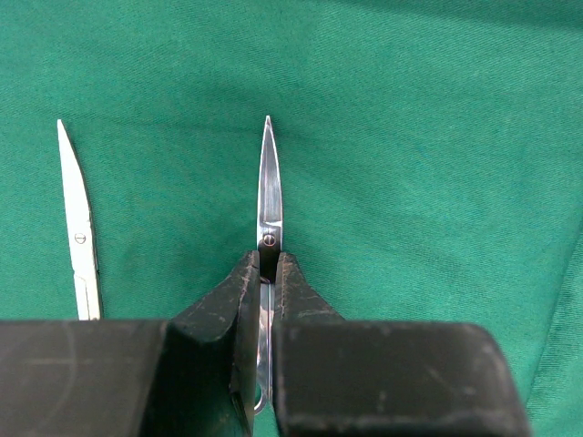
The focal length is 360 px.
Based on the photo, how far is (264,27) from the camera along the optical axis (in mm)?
127

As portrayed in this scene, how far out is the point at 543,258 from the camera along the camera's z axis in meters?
0.145

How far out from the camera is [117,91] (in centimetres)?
13.5

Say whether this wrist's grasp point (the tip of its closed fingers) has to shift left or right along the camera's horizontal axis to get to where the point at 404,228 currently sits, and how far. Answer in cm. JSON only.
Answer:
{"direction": "right", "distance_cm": 5.4}

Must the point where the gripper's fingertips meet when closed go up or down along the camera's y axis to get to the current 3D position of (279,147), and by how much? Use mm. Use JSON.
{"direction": "up", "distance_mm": 46}

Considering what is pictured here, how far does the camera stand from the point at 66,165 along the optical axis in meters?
0.143

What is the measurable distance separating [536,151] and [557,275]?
0.176ft

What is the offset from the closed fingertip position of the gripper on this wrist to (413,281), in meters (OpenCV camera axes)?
(0.060, 0.009, 0.001)

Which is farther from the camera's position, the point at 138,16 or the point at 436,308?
the point at 436,308

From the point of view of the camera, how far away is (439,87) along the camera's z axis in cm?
13.0

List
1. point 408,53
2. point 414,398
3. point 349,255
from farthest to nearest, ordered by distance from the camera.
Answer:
point 349,255, point 408,53, point 414,398

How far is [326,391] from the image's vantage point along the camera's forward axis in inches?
1.21

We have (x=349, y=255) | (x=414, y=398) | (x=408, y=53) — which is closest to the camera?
(x=414, y=398)

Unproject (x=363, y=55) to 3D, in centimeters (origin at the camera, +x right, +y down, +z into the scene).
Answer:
(2.8, -6.0, 12.8)

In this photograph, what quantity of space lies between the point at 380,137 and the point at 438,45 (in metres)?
0.037

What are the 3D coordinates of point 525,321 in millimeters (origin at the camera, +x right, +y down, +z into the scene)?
(104, 43, 153)

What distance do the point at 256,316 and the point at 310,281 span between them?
0.033 m

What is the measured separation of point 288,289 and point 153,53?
0.327 ft

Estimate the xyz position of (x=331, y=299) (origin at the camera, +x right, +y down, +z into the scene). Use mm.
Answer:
(20, 33, 154)

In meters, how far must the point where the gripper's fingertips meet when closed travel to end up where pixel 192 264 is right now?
0.034

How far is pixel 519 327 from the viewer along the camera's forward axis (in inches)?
6.06

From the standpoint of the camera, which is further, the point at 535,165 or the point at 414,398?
the point at 535,165

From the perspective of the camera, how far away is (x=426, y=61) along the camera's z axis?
12.8cm

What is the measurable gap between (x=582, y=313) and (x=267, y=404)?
0.475ft

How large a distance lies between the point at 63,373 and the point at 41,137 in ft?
0.469

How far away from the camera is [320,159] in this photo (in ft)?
0.455
